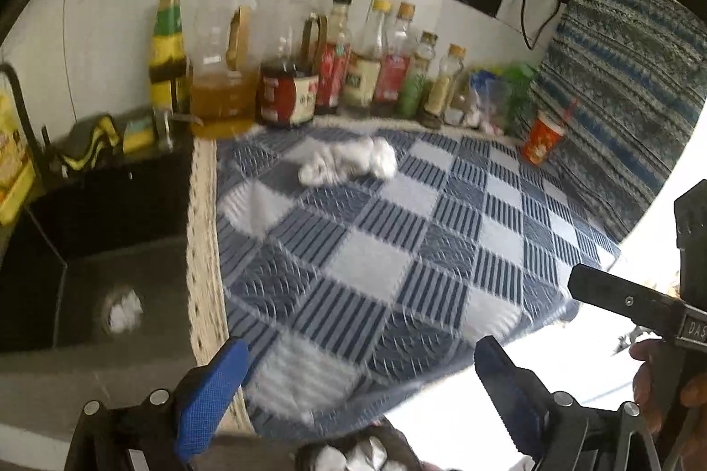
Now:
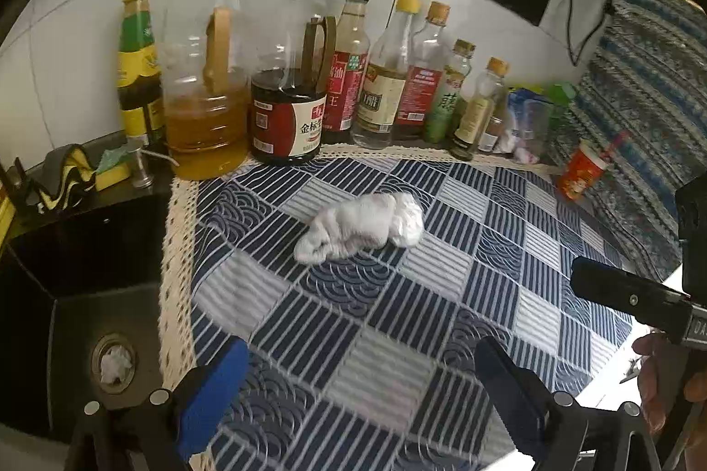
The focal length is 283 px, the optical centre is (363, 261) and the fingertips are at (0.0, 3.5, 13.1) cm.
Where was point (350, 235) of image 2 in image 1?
[340, 162]
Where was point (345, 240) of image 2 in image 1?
[337, 167]
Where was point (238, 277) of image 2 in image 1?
[253, 196]
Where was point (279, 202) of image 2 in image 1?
[282, 151]
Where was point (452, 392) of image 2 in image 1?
[428, 279]
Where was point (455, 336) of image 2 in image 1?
[428, 242]
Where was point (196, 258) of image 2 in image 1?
[219, 184]
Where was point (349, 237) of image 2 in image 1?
[339, 163]
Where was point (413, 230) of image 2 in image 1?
[389, 165]
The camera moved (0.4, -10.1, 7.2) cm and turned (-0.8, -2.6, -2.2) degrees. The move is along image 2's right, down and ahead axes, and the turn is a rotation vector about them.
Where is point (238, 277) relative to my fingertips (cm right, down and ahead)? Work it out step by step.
In image 1: (253, 196)
Lens distortion: too large to triangulate
Depth ≈ 24.6 cm
Right of the camera ≈ -11.7 cm
Down from the camera ≈ 1.6 cm
Offset = (right, down, depth) − fingertips = (-11.7, 1.6, 24.6) − (0.0, 3.5, 13.1) = (-11.7, -1.9, 11.5) cm
Between the fingers? no
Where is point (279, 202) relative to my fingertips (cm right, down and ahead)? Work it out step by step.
In image 1: (282, 151)
Lens distortion: too large to triangulate
Depth ≈ 31.5 cm
Right of the camera ≈ -9.9 cm
Down from the camera ≈ -6.8 cm
Offset = (right, down, depth) − fingertips = (-9.9, -6.8, 31.5) − (0.0, 3.5, 13.1) = (-9.9, -10.3, 18.4) cm
Between the fingers? no
